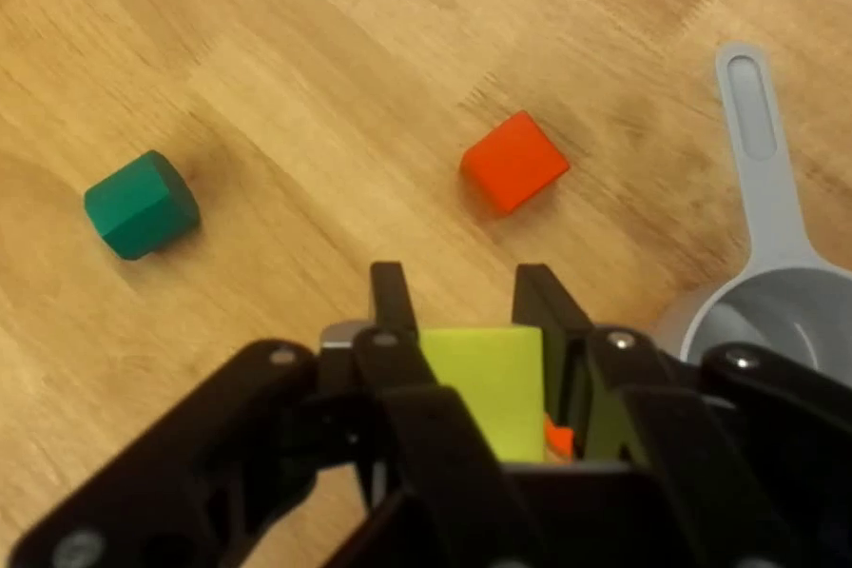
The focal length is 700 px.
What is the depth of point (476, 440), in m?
0.092
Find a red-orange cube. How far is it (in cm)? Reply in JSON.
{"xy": [513, 165], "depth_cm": 29.7}
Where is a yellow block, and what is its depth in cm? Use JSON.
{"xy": [484, 378], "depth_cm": 14.4}
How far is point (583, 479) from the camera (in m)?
0.094
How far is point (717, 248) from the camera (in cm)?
31.2
